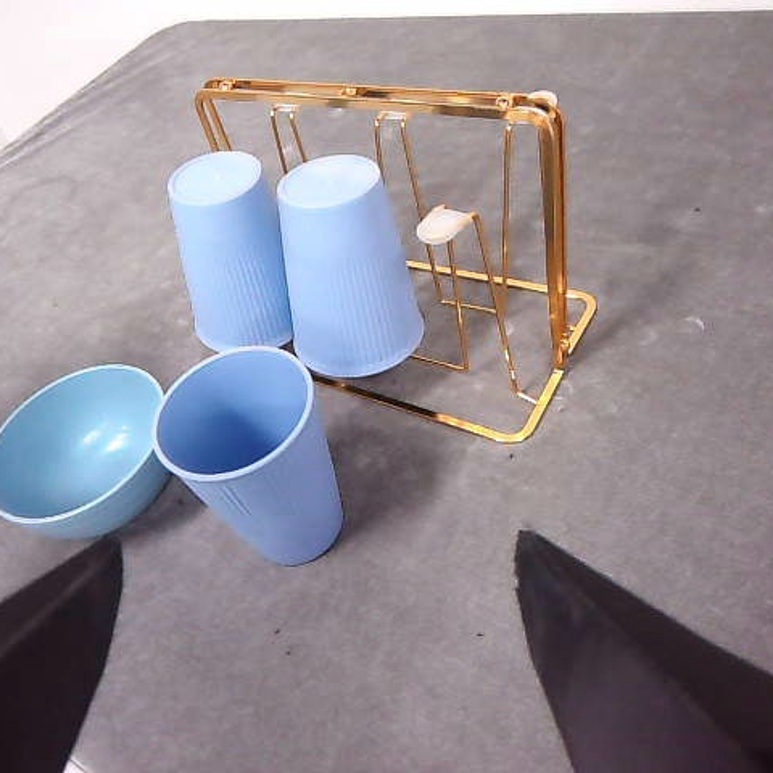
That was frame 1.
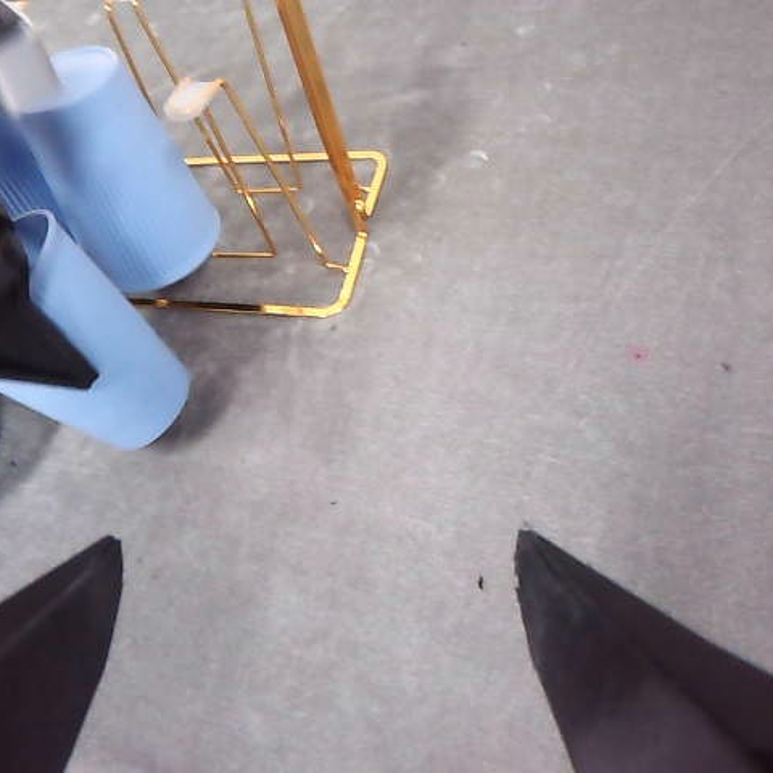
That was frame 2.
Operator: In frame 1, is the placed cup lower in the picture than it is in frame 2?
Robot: Yes
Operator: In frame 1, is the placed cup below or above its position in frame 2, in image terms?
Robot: Below
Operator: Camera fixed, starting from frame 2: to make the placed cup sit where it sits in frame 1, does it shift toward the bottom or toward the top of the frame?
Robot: Toward the bottom
